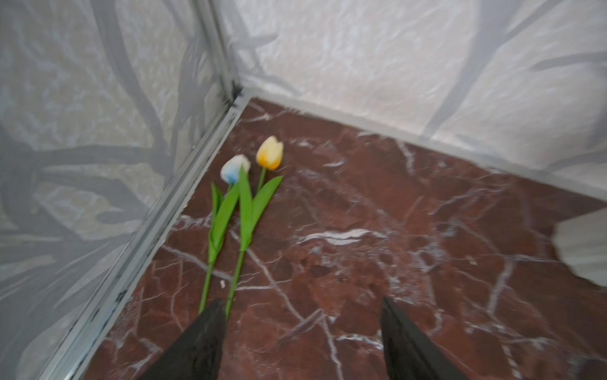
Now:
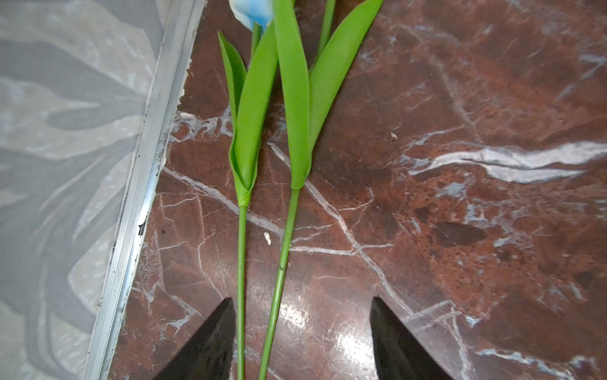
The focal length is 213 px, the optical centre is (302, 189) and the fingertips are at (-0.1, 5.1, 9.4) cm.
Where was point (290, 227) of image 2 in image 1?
[237, 274]
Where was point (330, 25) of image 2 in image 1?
[262, 183]
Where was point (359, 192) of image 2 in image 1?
[274, 253]
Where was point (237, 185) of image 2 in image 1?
[210, 250]
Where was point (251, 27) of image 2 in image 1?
[228, 182]
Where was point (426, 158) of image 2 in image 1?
[303, 236]
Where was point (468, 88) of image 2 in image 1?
[316, 208]
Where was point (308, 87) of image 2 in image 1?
[251, 205]
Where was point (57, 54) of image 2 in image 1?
[120, 185]
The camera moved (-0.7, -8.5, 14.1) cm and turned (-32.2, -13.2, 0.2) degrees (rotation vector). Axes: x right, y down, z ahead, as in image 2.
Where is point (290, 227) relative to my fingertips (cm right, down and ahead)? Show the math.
Match in image 1: (237, 274)
Lens distortion: small, but non-square pixels can throw off triangulation
Depth by eye: about 14.3 cm
Right of the camera: about -0.8 cm
Down from the camera: about 2.4 cm
From the fingertips = (right, down, depth) - fingertips = (-0.8, 2.4, 14.3) - (-0.1, 5.1, 9.4) = (-0.7, -2.7, 4.9) cm
Would closing now pinch that exact spot? no
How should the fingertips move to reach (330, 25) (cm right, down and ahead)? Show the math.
Match in image 1: (262, 183)
Lens distortion: small, but non-square pixels can throw off triangulation
Depth by eye: about 12.2 cm
Right of the camera: about 1.6 cm
Down from the camera: about -8.8 cm
From the fingertips = (right, down, depth) - fingertips = (1.6, -8.8, 12.2) - (-0.1, 5.1, 9.4) = (1.7, -13.9, 2.8) cm
Would closing now pinch that exact spot? no
